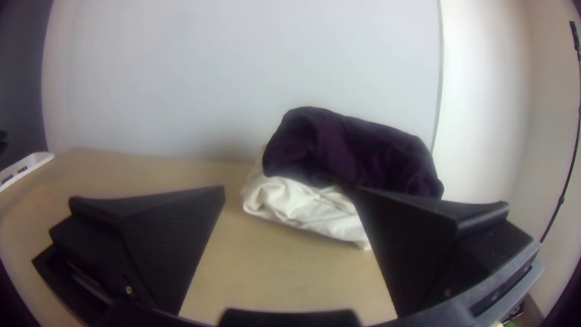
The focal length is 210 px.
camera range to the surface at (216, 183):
18.1 inches.
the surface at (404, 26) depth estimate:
20.5 inches.
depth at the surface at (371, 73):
23.5 inches.
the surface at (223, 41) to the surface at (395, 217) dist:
26.9 inches.
